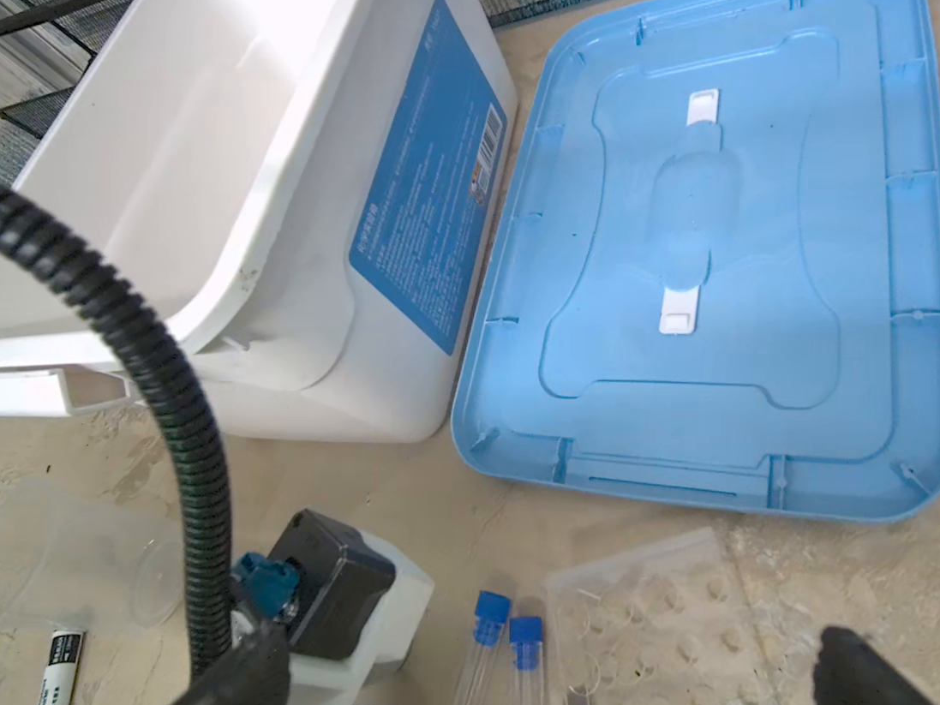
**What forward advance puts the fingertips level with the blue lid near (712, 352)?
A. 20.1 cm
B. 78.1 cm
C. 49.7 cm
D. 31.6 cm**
A

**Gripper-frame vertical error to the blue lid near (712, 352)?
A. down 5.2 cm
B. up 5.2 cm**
A

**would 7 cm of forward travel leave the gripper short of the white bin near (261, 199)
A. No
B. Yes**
B

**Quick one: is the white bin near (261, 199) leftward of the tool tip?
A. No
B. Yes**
B

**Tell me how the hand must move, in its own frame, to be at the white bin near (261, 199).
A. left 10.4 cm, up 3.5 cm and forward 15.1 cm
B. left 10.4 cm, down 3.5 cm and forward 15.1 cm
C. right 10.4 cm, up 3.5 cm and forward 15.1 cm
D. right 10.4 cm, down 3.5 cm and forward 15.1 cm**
A

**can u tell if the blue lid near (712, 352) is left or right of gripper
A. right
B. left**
A

